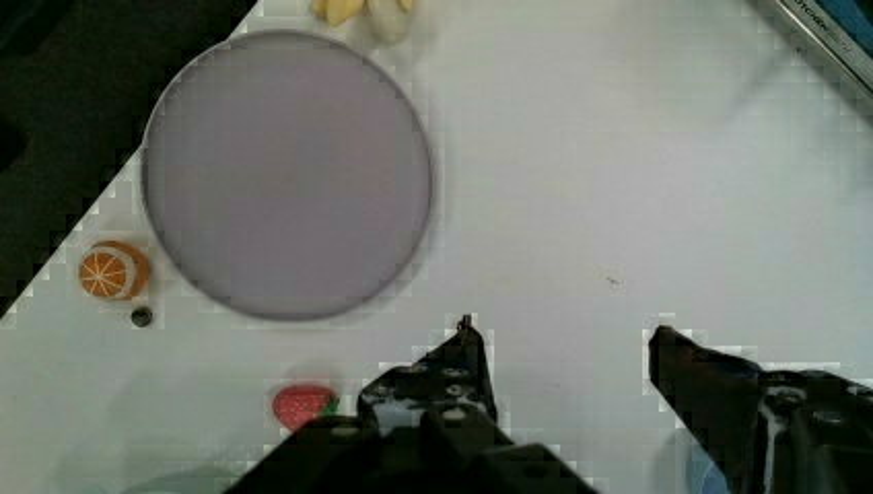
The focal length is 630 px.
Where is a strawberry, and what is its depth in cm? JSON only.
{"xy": [303, 404], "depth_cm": 49.3}
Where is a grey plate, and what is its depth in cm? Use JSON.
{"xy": [287, 175], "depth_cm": 48.1}
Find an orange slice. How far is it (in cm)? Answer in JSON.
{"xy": [114, 270], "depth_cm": 48.4}
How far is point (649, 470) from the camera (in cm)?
51.4
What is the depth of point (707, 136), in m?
0.52
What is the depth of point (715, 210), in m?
0.52
